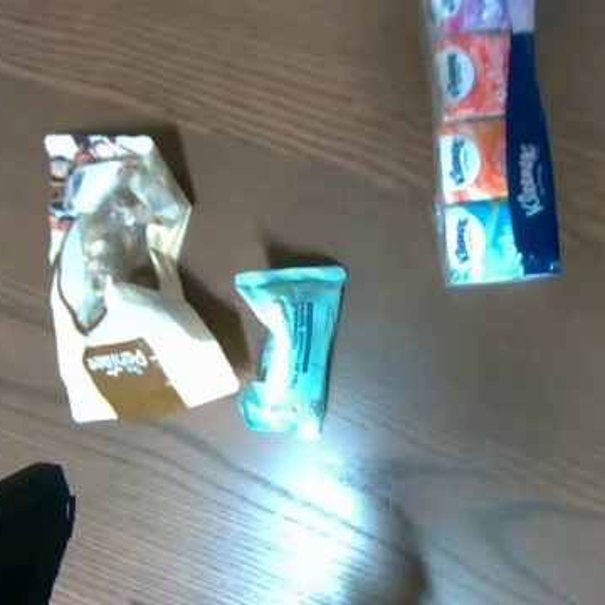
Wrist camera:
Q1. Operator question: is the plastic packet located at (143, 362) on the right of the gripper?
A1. no

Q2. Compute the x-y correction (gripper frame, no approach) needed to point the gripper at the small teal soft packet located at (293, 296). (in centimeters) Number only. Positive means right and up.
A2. -2.4, -9.1

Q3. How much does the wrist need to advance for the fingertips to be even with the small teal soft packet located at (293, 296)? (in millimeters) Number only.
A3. 273

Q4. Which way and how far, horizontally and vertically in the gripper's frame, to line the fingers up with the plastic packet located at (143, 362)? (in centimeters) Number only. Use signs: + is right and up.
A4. -13.3, -14.0

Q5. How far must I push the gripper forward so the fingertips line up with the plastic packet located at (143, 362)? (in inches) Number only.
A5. 10.4

